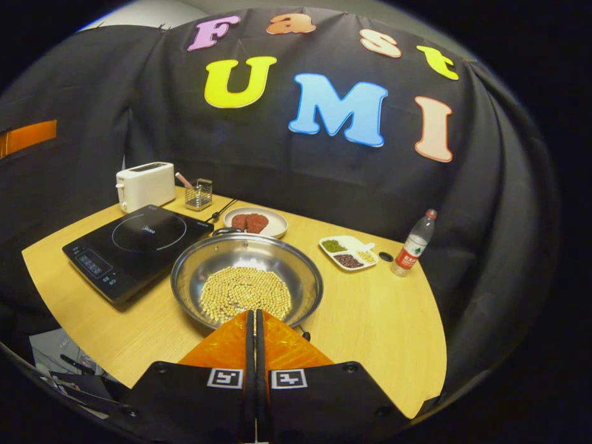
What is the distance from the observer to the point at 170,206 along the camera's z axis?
65.0 cm

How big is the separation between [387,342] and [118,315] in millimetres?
508

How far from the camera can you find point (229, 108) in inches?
27.56

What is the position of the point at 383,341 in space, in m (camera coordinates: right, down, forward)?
(0.188, 0.258, 0.311)

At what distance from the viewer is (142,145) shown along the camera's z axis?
74.4 cm

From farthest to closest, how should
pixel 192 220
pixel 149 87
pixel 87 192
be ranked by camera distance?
pixel 87 192, pixel 149 87, pixel 192 220

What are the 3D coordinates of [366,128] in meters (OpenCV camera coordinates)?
(0.278, -0.385, 0.650)

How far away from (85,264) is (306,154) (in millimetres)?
780

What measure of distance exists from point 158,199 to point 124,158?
0.55 metres

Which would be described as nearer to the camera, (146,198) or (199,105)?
(146,198)

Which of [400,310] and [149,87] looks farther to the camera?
[149,87]

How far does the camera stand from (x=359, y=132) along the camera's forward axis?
2.174ft

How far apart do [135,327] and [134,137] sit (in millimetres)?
1040

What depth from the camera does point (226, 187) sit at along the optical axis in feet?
2.79

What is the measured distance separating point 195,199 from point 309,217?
1.486 feet

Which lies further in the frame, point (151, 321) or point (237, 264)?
point (237, 264)

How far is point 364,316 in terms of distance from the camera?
37.5cm

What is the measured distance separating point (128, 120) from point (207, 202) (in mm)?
786

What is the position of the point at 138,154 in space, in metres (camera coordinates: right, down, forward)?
(-0.776, -0.408, 0.758)

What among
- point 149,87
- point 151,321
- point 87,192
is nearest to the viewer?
point 151,321

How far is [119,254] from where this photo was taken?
11.50 inches

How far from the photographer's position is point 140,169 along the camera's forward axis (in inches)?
21.72

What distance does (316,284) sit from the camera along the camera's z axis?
1.143 feet
